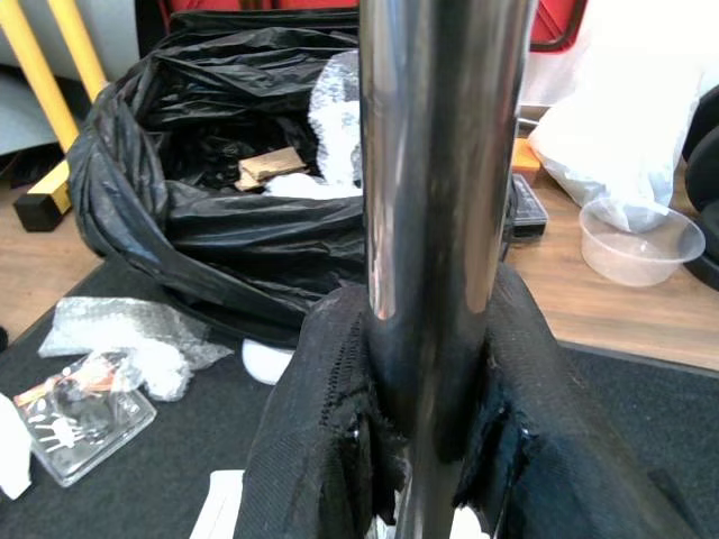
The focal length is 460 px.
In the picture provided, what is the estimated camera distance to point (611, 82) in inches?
30.21

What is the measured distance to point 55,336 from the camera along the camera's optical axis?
593 mm

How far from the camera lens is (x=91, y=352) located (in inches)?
22.28

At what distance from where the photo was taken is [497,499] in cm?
6.2

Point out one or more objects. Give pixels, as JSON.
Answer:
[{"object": "broom pole", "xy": [439, 167]}]

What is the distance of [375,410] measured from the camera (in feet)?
0.210

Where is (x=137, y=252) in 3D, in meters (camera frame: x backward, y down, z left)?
(-0.469, -0.011, 0.225)

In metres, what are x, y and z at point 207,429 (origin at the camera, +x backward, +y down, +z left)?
(-0.489, 0.179, 0.161)

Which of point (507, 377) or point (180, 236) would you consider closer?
point (507, 377)

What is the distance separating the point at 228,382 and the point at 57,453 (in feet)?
0.584

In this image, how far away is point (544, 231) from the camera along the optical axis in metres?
0.750

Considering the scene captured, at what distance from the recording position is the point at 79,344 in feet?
1.889

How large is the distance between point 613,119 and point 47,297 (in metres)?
0.941

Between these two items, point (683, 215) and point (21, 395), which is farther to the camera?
point (683, 215)

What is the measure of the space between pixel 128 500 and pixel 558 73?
1.024 meters

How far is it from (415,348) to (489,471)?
2.1 centimetres

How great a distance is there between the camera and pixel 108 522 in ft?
1.391

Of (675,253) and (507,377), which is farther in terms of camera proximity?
(675,253)
